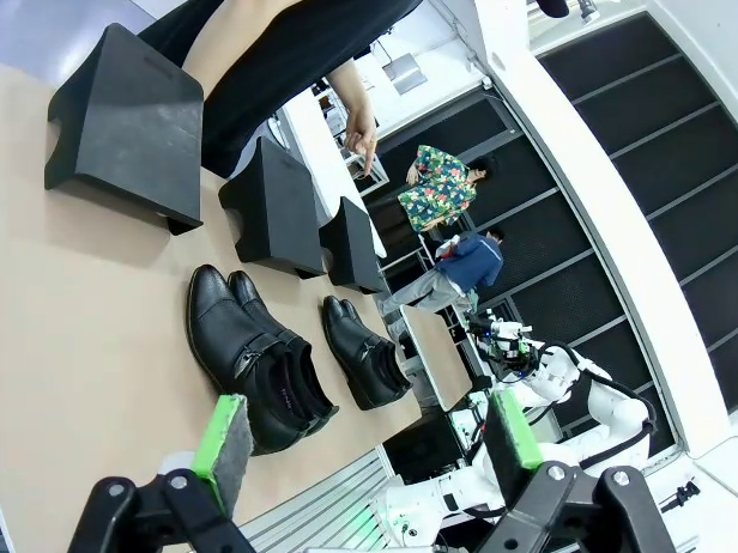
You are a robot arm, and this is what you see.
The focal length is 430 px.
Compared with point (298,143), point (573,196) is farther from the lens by 3.1 m.
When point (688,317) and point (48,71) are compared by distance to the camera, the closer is point (48,71).
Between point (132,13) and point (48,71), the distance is 1.2 m.
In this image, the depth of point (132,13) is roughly 2.2 m.
